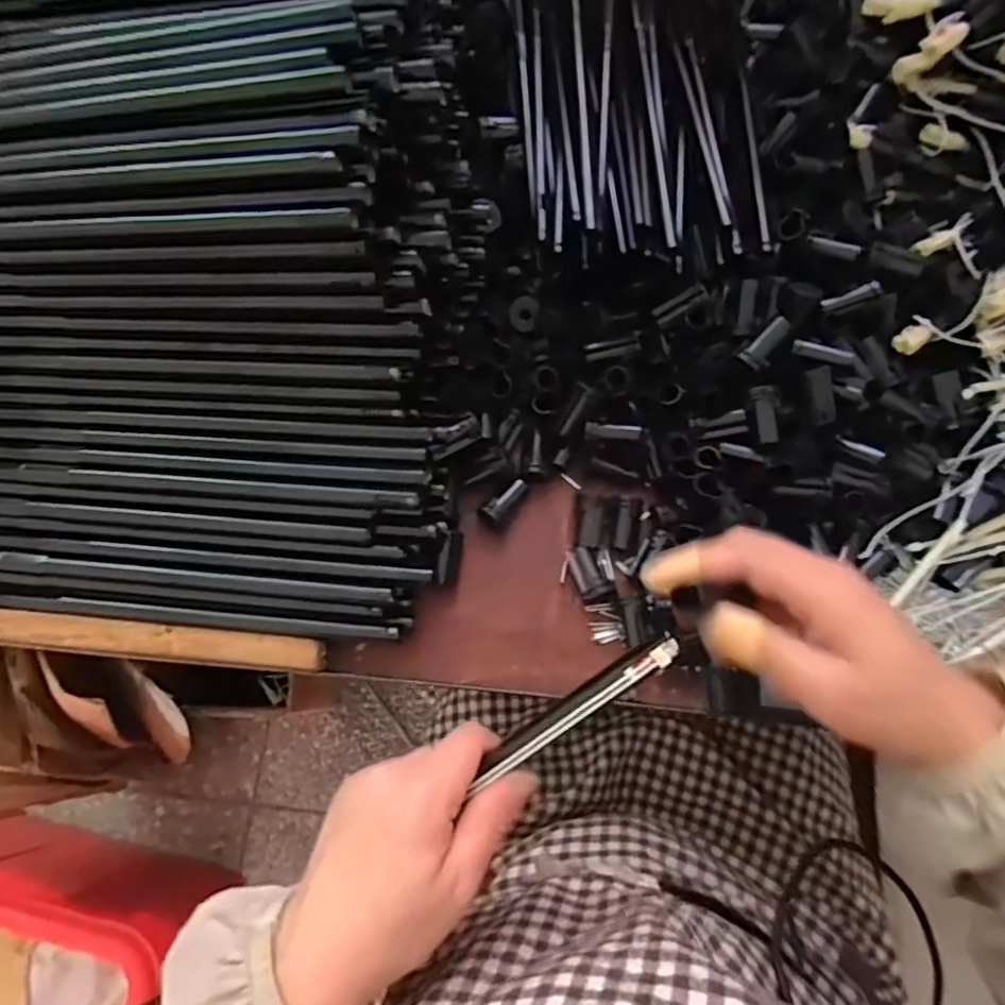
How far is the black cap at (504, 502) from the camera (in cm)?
40.4
